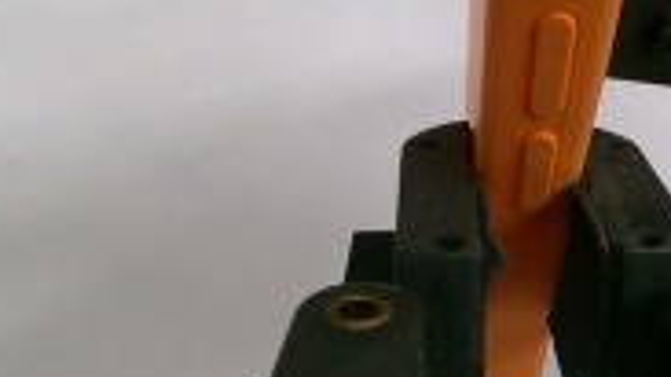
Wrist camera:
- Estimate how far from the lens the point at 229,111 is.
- approximately 27.9 cm
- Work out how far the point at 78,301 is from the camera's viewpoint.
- approximately 21.6 cm
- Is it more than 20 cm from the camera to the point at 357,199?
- yes
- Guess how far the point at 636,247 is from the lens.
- approximately 7.8 cm
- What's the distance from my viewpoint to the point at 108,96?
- approximately 25.9 cm
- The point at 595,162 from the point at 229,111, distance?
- approximately 19.5 cm
